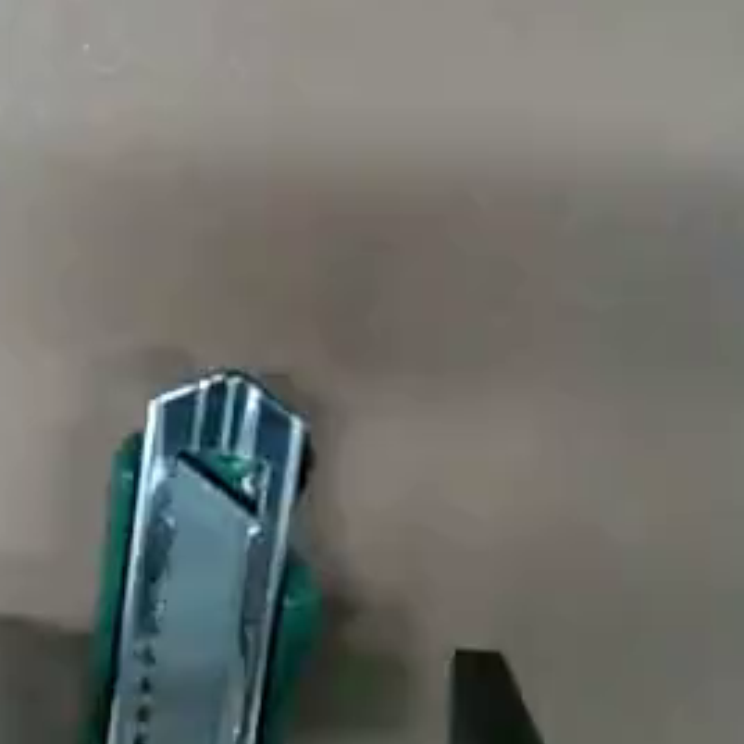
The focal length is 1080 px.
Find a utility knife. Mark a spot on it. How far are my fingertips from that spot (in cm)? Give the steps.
Where the fingertips would meet: pixel (214, 687), depth ≈ 15.6 cm
Utility knife: pixel (190, 681), depth ≈ 14.6 cm
Ahead = object depth − fingertip depth = 14.6 − 15.6 = -1.0 cm
Right of the fingertips ≈ -0.3 cm
Down from the fingertips ≈ -0.4 cm
Distance = √(ahead² + right² + down²) = √((-1.0)² + (-0.3)² + (-0.4)²) = 1.1 cm
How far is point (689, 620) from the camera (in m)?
0.163
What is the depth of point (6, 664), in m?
0.164
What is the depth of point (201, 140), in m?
0.151
